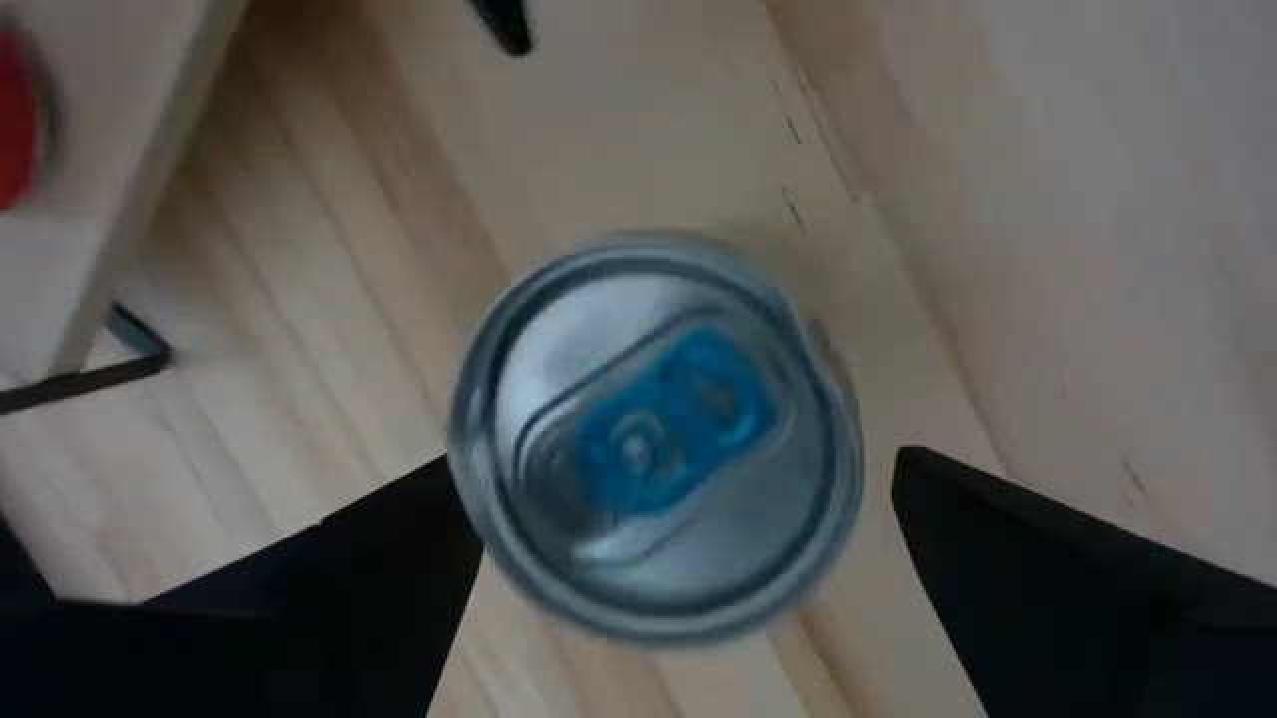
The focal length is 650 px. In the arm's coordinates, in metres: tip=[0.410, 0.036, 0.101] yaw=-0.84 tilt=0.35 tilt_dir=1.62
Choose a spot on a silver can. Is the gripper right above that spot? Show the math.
Silver can: at (653, 431)
Going straight down, the gripper lands at: (702, 477)
Gap right in the image ~ -0.002 m
Gap up in the image ~ 0.015 m
Image right, in the arm's axes = (cos(yaw), sin(yaw)) = (cos(-0.84), sin(-0.84)) = (0.667, -0.745)
Image up, in the arm's axes = (-sin(yaw), cos(yaw)) = (0.745, 0.667)
Move = gap right * image right + gap up * image up = -0.002 * (0.667, -0.745) + 0.015 * (0.745, 0.667) = (0.010, 0.011) m
New position = tip + move = (0.410, 0.036) + (0.010, 0.011) = (0.420, 0.047) m
Distance to move = sqrt(0.010**2 + 0.011**2) = 0.015 m
Lined up (within 0.02 m)? 0.015 < 0.02, so yes
